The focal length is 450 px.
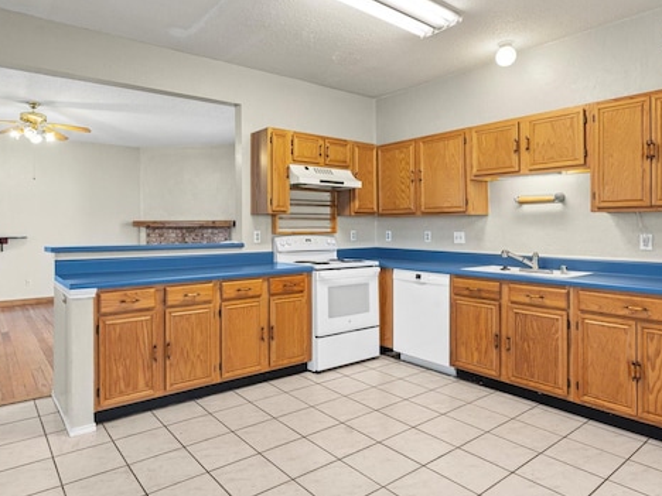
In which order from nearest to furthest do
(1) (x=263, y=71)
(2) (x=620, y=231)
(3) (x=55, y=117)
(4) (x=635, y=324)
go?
(4) (x=635, y=324) → (2) (x=620, y=231) → (1) (x=263, y=71) → (3) (x=55, y=117)

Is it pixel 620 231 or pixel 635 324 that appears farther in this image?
pixel 620 231

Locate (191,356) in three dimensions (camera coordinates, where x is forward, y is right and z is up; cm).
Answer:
(315, -99, -77)

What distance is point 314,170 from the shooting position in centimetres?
411

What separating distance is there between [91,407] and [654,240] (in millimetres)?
3799

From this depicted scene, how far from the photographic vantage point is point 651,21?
10.3 feet

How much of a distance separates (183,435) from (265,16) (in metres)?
2.76

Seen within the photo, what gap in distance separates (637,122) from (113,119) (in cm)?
560

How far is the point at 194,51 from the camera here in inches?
140

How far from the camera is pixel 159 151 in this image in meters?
7.85

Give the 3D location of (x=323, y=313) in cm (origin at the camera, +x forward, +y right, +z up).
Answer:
(385, -8, -55)

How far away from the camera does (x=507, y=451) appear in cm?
260

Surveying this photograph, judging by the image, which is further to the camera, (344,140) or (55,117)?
(55,117)

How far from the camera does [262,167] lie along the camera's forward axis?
12.9 feet

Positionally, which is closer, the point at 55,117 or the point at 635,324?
the point at 635,324

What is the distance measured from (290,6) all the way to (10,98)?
370 cm

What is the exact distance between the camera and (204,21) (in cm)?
305

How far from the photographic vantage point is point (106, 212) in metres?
7.49

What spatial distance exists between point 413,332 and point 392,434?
53.6 inches

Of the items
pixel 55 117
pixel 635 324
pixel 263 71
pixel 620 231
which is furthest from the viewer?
pixel 55 117

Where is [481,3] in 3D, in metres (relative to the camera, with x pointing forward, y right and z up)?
(2.95, 0.97, 1.59)

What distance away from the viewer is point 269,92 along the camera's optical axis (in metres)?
4.13

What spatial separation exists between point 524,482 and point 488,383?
1.32 m
